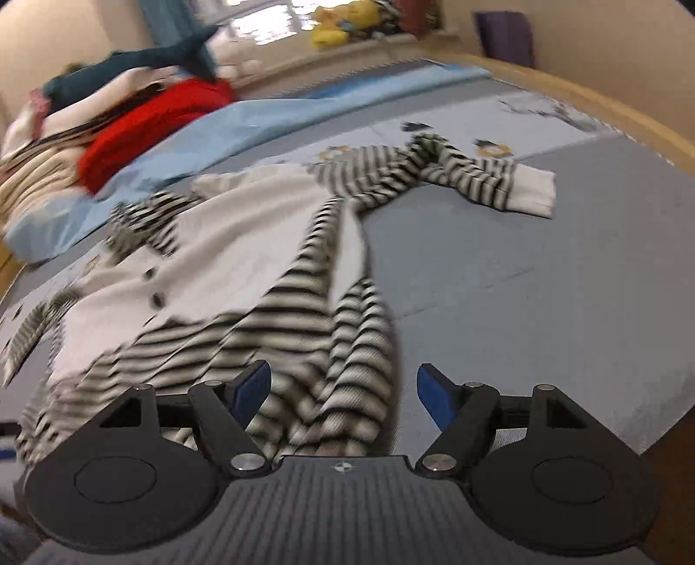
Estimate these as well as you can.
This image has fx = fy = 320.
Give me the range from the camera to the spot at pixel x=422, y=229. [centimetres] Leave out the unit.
33.2
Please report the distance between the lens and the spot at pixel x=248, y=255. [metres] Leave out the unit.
0.344
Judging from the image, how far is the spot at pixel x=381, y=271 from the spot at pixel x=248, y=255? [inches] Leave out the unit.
5.8
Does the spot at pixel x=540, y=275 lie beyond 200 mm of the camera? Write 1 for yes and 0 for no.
1
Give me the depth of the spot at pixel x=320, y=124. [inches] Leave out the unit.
28.6
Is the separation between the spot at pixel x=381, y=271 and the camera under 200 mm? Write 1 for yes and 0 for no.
0
